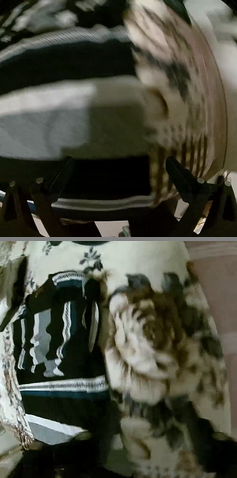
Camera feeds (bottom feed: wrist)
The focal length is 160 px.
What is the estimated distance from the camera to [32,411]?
460 mm

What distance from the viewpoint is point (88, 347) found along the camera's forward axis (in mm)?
270

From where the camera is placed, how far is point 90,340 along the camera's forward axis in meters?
0.27

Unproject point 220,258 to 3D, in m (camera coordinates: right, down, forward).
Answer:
(0.116, -0.127, 0.140)

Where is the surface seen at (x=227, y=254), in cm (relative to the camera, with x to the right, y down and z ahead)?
(12.5, -13.3, 13.5)

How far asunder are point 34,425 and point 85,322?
0.42 m

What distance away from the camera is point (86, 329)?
267 mm

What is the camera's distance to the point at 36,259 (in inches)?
16.08

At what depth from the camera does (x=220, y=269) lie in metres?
0.14

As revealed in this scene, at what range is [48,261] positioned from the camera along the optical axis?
0.36m

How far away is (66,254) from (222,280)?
1.097 ft

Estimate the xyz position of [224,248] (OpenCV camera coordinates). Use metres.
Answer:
(0.123, -0.143, 0.135)

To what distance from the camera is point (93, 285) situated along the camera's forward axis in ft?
0.84

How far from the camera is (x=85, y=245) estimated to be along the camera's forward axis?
0.27m
